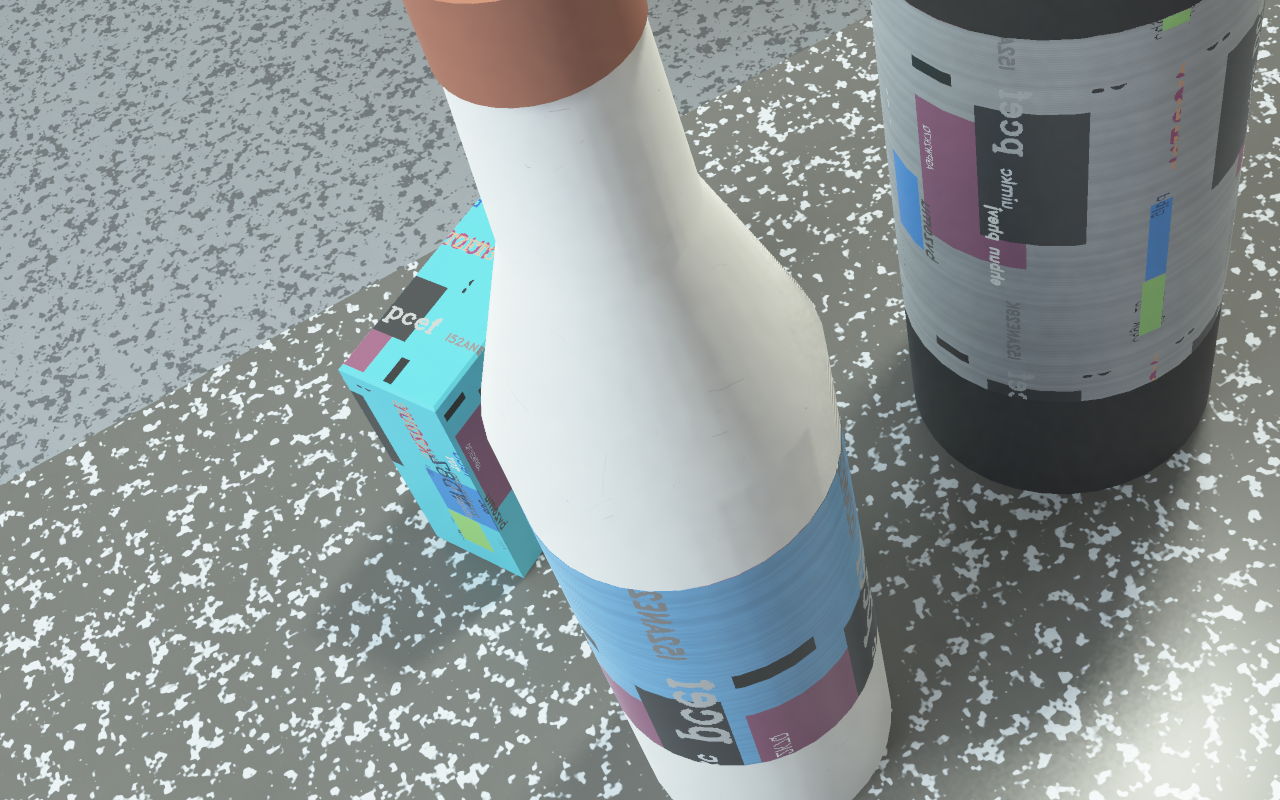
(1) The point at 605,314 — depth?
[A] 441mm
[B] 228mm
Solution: B
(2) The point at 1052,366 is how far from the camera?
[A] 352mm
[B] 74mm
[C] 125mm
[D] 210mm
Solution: A
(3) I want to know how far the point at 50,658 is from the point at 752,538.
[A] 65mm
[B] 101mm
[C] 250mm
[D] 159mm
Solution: C
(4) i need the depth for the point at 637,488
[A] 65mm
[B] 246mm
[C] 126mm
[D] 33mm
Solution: B
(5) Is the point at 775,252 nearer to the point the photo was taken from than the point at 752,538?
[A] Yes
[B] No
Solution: B
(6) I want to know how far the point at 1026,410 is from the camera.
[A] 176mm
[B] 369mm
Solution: B
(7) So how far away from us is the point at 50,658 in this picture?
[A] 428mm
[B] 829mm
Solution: A
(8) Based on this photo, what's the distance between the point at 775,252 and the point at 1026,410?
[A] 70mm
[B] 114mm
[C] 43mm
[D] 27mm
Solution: B
